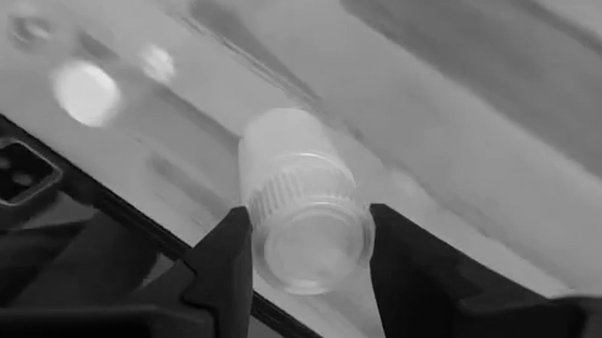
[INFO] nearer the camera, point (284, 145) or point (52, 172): point (284, 145)
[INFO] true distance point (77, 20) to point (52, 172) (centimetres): 10.1
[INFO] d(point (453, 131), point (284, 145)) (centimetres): 10.7
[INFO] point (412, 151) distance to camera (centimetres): 20.7
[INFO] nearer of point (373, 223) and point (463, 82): point (373, 223)
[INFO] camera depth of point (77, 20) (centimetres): 21.9
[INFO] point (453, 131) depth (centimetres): 19.8
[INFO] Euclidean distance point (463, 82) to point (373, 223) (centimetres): 11.6
